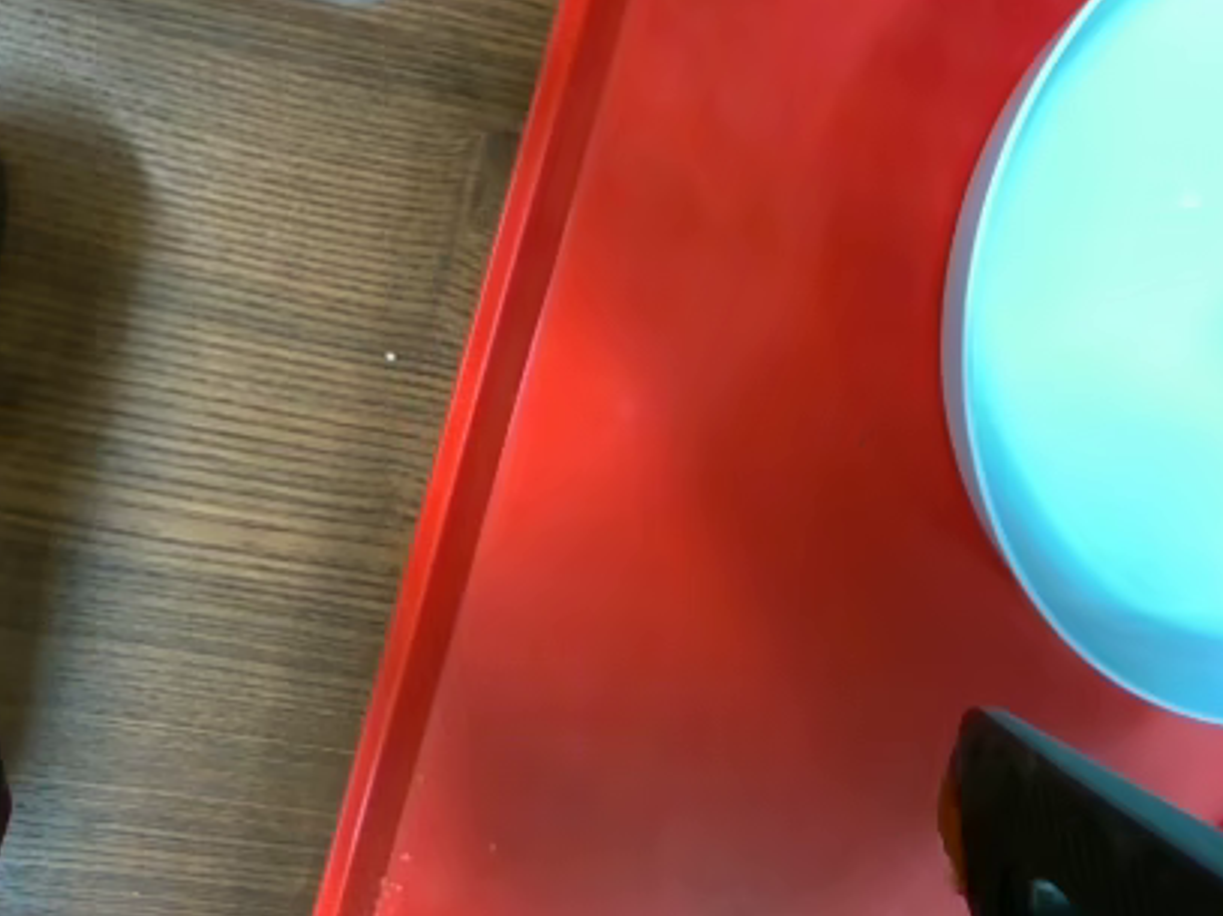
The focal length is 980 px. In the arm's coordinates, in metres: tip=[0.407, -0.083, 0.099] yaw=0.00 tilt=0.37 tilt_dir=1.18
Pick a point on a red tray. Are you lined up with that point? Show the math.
Red tray: pixel (710, 617)
Where the gripper would land: (400, 517)
Error right in the picture ≈ 0.068 m
Error up in the picture ≈ -0.023 m
Picture right, in the arm's axes = (cos(yaw), sin(yaw)) = (cos(0.00), sin(0.00)) = (1.000, 0.000)
Picture up, in the arm's axes = (-sin(yaw), cos(yaw)) = (0.000, 1.000)
Move = error right · picture right + error up · picture up = 0.068 · (1.000, 0.000) + (-0.023) · (0.000, 1.000) = (0.068, -0.023) m
Target = tip + move = (0.407, -0.083) + (0.068, -0.023) = (0.475, -0.106) m
Length of the move = √(0.068² + (-0.023)²) = 0.072 m
Lined up (within 0.02 m)? 0.072 ≥ 0.02, so no
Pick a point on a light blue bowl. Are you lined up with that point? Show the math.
Light blue bowl: pixel (1197, 274)
Where the gripper would land: (400, 517)
Error right in the picture ≈ 0.177 m
Error up in the picture ≈ 0.053 m
Picture right, in the arm's axes = (cos(yaw), sin(yaw)) = (cos(0.00), sin(0.00)) = (1.000, 0.000)
Picture up, in the arm's axes = (-sin(yaw), cos(yaw)) = (0.000, 1.000)
Move = error right · picture right + error up · picture up = 0.177 · (1.000, 0.000) + 0.053 · (0.000, 1.000) = (0.177, 0.053) m
Target = tip + move = (0.407, -0.083) + (0.177, 0.053) = (0.584, -0.030) m
Length of the move = √(0.177² + 0.053²) = 0.185 m
Lined up (within 0.02 m)? 0.185 ≥ 0.02, so no
